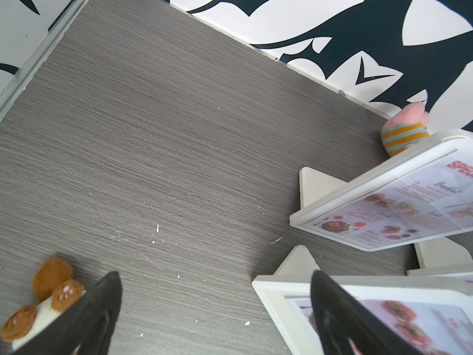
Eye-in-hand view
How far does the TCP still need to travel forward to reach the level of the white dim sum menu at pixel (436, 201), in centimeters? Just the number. 11.7
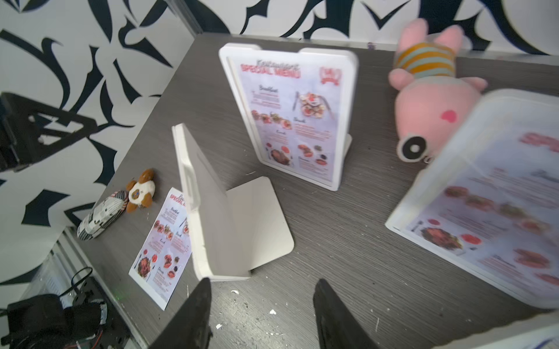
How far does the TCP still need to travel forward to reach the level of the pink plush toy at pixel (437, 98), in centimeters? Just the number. 21.5
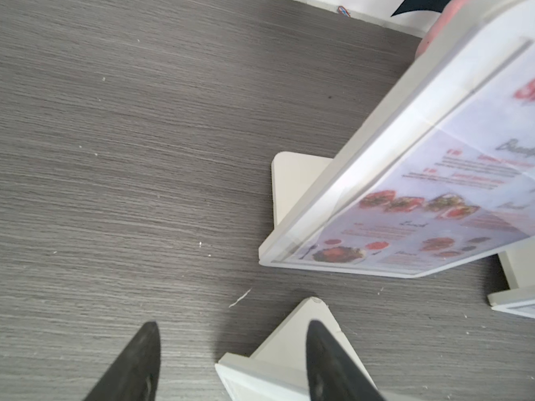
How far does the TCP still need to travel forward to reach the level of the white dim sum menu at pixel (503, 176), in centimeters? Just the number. 4.9
